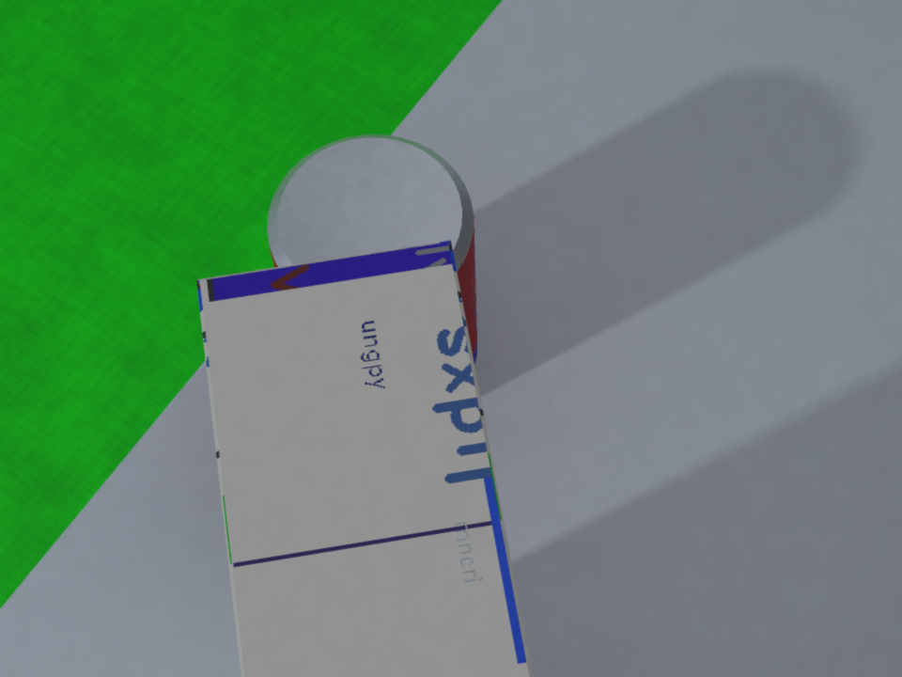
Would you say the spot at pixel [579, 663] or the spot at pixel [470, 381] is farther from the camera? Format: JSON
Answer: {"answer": "spot at pixel [579, 663]"}
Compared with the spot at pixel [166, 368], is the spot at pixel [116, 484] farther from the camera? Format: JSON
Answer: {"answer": false}
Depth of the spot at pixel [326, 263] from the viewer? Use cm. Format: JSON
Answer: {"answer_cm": 40.2}
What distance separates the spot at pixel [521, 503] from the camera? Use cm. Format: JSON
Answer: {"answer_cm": 69.9}
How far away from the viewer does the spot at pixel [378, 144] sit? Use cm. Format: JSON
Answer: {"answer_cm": 64.5}
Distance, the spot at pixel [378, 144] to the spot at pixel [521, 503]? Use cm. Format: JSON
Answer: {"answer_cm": 15.6}
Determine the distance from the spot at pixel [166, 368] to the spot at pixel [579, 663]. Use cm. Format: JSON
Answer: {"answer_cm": 89.6}
